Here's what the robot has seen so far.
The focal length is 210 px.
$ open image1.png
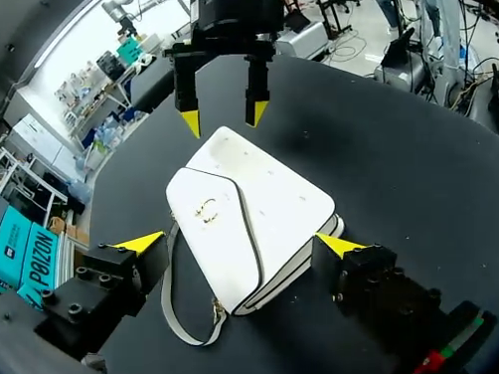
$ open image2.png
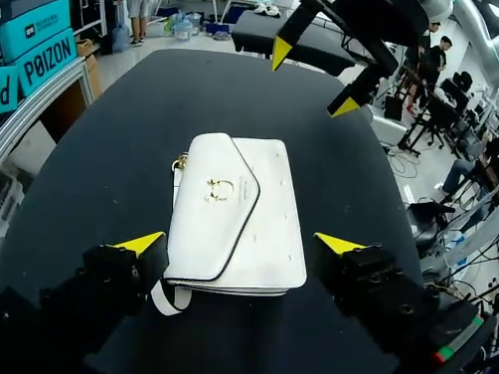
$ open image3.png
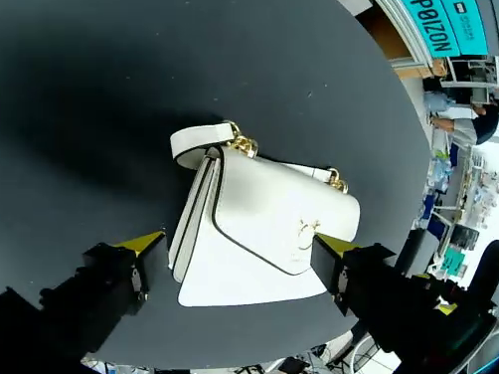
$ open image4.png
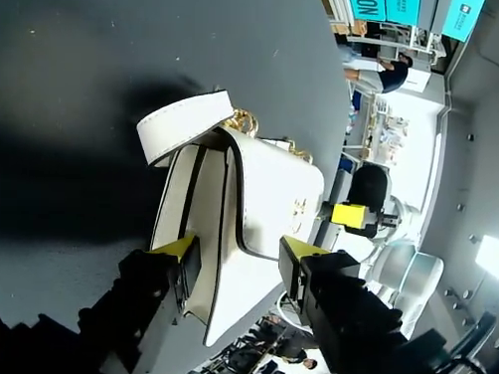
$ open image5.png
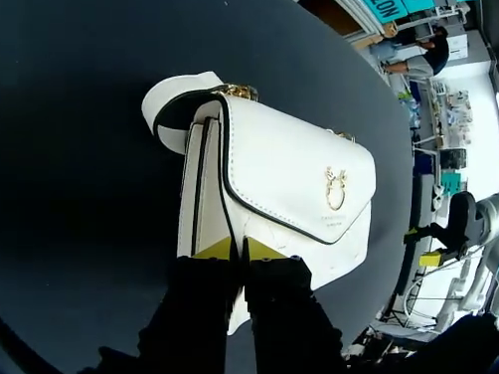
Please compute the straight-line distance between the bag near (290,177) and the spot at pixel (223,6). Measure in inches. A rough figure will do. roughly 7 inches
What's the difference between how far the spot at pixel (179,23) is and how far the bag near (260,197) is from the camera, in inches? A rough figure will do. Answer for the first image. 120 inches more distance.
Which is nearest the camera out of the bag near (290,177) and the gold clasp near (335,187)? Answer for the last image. The bag is in front.
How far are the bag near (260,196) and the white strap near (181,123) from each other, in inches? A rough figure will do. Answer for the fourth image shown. Approximately 2 inches.
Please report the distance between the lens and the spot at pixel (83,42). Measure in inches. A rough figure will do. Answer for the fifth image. Depth: 3 inches.
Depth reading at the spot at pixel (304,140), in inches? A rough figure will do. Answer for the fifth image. Approximately 5 inches.
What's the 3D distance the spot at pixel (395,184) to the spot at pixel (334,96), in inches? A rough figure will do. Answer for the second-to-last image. Roughly 181 inches.
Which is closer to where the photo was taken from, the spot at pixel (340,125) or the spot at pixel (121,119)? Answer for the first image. The nearer one is the spot at pixel (340,125).
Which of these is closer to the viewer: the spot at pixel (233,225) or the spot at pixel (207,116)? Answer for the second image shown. The spot at pixel (233,225), it seems.
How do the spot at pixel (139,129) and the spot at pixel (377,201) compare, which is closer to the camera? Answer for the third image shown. The spot at pixel (139,129) is closer to the camera.
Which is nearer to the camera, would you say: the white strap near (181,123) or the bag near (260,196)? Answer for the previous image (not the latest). It looks like the white strap is nearer.
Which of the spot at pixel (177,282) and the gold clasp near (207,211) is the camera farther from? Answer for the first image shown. The spot at pixel (177,282) is the more distant one.
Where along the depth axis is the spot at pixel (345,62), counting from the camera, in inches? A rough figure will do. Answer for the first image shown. The spot at pixel (345,62) sits about 55 inches away.
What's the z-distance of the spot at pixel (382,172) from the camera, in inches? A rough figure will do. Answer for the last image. About 14 inches.
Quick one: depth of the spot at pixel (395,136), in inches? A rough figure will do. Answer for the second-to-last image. Approximately 153 inches.
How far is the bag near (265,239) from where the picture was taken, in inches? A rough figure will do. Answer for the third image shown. The depth is 7 inches.
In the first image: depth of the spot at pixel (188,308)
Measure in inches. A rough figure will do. The camera is 9 inches from the spot at pixel (188,308).
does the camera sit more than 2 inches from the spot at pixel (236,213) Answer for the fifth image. Yep
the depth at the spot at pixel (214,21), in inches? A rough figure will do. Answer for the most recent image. It's about 6 inches away.
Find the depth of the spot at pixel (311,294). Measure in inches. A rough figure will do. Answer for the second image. It's 9 inches away.
